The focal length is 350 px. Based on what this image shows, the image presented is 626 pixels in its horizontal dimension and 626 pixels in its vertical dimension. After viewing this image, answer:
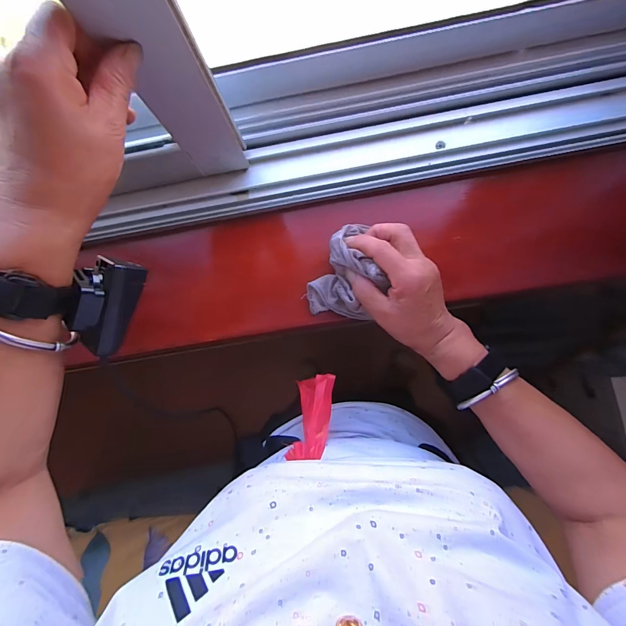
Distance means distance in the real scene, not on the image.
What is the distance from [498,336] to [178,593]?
1.212m

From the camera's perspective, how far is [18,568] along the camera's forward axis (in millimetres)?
202

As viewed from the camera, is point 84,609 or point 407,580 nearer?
point 407,580

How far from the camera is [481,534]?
8.62 inches

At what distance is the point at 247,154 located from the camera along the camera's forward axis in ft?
1.314

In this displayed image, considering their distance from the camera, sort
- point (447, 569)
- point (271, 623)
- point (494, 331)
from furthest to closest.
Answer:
point (494, 331) → point (447, 569) → point (271, 623)

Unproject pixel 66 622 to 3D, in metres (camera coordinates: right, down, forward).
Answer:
(-0.144, 0.180, 0.205)

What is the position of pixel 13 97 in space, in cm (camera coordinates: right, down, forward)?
(-15.3, -11.1, 18.0)

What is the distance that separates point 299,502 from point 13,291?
0.223 m

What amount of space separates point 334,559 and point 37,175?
0.273 meters

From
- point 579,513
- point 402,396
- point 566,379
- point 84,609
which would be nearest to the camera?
point 84,609

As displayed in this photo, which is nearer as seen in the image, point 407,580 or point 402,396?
point 407,580

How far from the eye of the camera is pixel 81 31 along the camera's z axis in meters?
0.202

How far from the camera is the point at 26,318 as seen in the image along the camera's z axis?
214 mm

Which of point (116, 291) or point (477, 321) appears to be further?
point (477, 321)

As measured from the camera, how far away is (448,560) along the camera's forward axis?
8.29 inches

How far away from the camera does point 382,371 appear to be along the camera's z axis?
1.377 m

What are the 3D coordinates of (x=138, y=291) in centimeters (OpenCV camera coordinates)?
(-13.2, -1.7, 26.6)

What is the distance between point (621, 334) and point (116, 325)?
918 millimetres

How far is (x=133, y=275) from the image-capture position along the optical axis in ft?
0.845

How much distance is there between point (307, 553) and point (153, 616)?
0.093 metres

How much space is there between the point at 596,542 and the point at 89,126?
44.2cm

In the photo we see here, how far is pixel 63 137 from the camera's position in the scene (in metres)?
0.190
